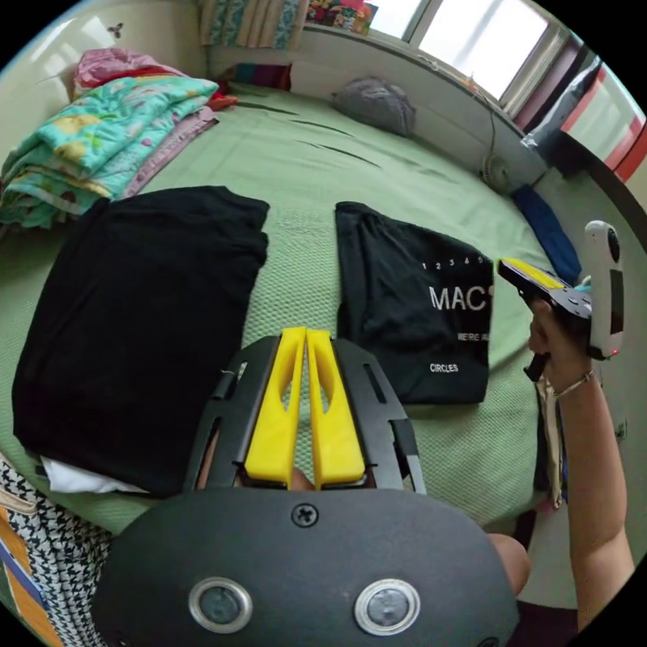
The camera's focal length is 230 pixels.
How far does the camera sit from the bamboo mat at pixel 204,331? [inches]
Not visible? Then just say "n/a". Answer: n/a
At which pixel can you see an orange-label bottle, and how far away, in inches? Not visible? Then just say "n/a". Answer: n/a
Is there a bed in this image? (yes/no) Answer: yes
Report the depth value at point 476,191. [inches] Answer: approximately 39 inches
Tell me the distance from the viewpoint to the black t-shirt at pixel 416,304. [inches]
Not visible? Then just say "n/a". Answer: approximately 16 inches
